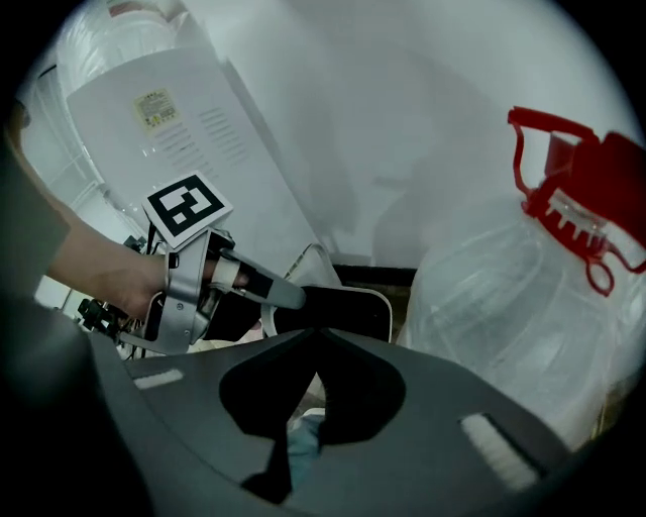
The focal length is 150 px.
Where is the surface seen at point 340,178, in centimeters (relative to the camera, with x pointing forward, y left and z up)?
(30.7, -3.8, 16.8)

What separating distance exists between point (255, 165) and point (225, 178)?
0.229ft

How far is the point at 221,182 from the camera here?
8.51 inches

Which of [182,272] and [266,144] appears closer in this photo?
[182,272]

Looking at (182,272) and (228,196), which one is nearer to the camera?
(182,272)

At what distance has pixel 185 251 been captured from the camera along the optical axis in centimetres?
8.8

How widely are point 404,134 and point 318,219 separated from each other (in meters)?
0.294

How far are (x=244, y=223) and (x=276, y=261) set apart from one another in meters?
0.108

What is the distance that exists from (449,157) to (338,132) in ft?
0.654

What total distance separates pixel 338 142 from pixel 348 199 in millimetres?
128

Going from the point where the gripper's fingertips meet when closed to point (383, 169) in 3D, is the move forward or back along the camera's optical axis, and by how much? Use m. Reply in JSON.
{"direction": "forward", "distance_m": 0.150}

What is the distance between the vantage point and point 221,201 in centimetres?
11.5

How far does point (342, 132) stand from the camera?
230 millimetres

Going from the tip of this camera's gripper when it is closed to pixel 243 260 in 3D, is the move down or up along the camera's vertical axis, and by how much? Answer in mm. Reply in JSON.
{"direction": "up", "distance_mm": 49}

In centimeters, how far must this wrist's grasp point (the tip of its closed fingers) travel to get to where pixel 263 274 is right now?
6.7

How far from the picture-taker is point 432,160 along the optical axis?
0.204m

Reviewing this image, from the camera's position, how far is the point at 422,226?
31.3 centimetres

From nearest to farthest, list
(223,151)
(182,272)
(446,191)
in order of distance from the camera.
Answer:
(182,272)
(223,151)
(446,191)

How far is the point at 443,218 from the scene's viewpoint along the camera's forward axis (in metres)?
0.273

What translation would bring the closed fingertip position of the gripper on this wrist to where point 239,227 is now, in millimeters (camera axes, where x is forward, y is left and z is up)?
(152, 147, 105)

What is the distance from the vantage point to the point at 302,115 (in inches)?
8.81

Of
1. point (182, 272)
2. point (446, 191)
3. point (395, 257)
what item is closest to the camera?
point (182, 272)

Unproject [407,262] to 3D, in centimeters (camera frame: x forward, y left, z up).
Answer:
(41.5, -24.8, -1.8)

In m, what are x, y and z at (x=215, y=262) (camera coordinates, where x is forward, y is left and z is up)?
(0.119, 0.096, -0.005)

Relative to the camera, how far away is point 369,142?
0.227 m

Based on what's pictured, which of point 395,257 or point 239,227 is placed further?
point 395,257

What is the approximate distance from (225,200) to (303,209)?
0.313m
